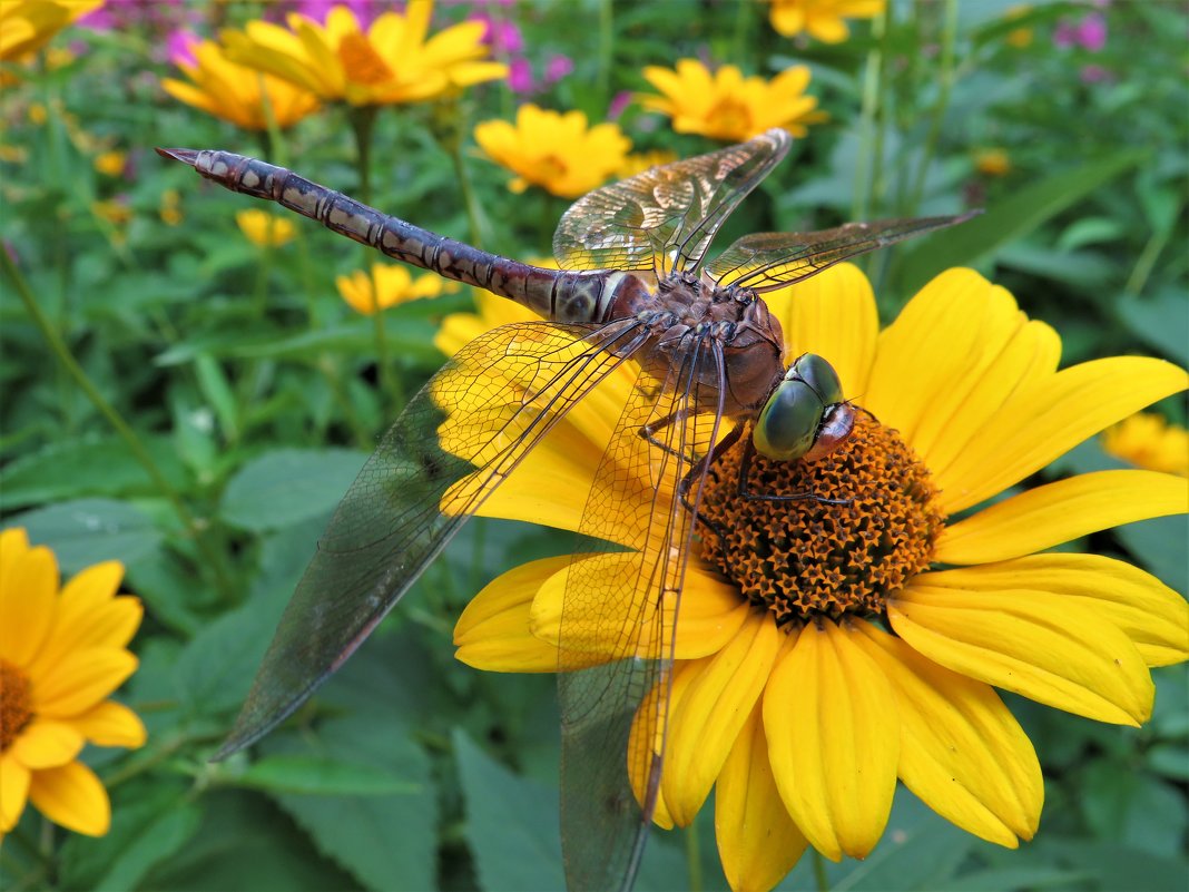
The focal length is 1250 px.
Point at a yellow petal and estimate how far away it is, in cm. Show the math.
Pixel: (1029, 648)
Edge pixels: (888, 600), (1152, 688)
Size in the image = sqrt((1152 - 888)**2 + (688 - 600)**2) = 278 px
Actual size ~ 2.1 cm
Depth = focal length * actual size / size in the image = 1250 * 2.1 / 278 = 9.4 cm
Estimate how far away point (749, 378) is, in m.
0.112
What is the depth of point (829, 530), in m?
0.109
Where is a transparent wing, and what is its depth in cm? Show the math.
Pixel: (423, 496)
Edge pixels: (216, 756), (570, 325)
Size in the image = sqrt((570 - 216)**2 + (756 - 325)**2) = 558 px
Actual size ~ 4.7 cm
Depth = focal length * actual size / size in the image = 1250 * 4.7 / 558 = 10.5 cm
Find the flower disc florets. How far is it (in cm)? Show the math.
Pixel: (818, 531)
Edge pixels: (701, 548), (937, 508)
Size in the image = sqrt((937 - 701)**2 + (548 - 508)**2) = 239 px
Actual size ~ 2.1 cm
Depth = focal length * actual size / size in the image = 1250 * 2.1 / 239 = 11.0 cm
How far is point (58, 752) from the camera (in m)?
0.123
